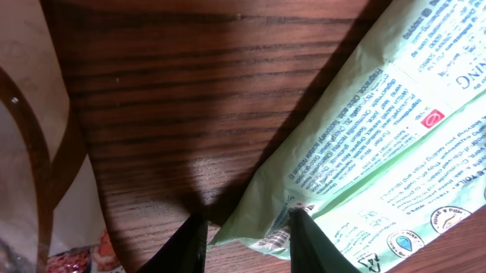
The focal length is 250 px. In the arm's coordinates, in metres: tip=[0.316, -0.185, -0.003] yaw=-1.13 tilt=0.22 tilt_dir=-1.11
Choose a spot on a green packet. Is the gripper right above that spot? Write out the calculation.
Green packet: pixel (377, 164)
Where the gripper would land: (241, 224)
Offset right in the picture ≈ 0.043 m
Offset up in the picture ≈ 0.028 m
Picture right, in the arm's axes = (cos(yaw), sin(yaw)) = (cos(-1.13), sin(-1.13)) = (0.427, -0.904)
Picture up, in the arm's axes = (-sin(yaw), cos(yaw)) = (0.904, 0.427)
Move = offset right × picture right + offset up × picture up = 0.043 × (0.427, -0.904) + 0.028 × (0.904, 0.427) = (0.044, -0.027) m
Target = tip + move = (0.316, -0.185) + (0.044, -0.027) = (0.360, -0.212) m
Distance to move = √(0.044² + (-0.027)²) = 0.052 m
Lined up (within 0.02 m)? 0.052 ≥ 0.02, so no
